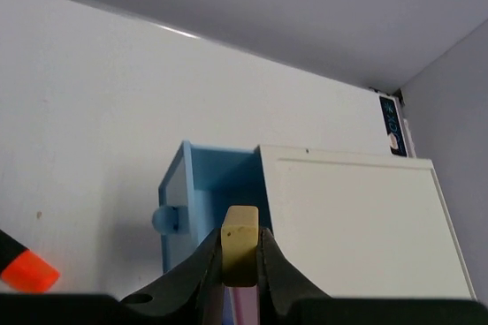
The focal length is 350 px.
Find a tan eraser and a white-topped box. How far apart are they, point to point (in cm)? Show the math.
Tan eraser: at (240, 222), depth ≈ 12.9 cm
White-topped box: at (354, 223), depth ≈ 23.6 cm
Gap across the image ≈ 7.3 cm
Depth gap = 23.6 - 12.9 = 10.7 cm
Straight-line distance = sqrt(gap across the image^2 + depth gap^2) = sqrt(7.3^2 + 10.7^2) = 13.0 cm
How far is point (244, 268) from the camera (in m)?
0.123
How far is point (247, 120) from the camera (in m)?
0.435
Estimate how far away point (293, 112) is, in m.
0.476
